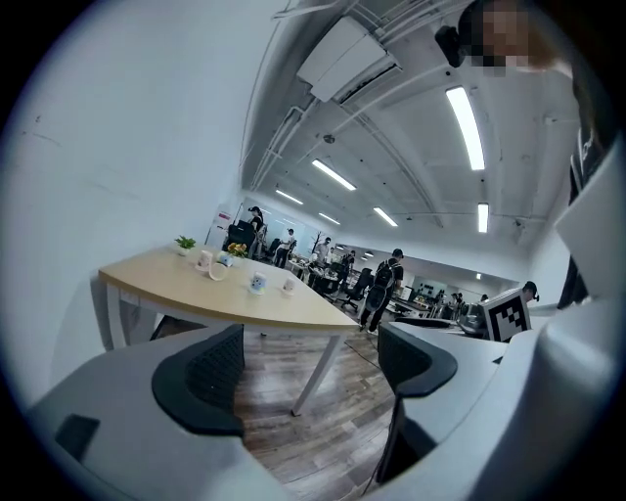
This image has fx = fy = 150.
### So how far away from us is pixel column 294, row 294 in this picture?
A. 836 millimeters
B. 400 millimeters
A

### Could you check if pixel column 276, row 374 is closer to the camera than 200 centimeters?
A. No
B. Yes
B

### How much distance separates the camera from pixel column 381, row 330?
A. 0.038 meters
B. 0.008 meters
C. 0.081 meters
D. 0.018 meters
C

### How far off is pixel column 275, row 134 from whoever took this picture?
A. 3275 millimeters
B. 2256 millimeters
B

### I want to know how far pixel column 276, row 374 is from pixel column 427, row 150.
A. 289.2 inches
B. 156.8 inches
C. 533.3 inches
B

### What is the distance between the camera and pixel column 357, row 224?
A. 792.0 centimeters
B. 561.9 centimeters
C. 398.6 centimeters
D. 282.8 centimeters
B

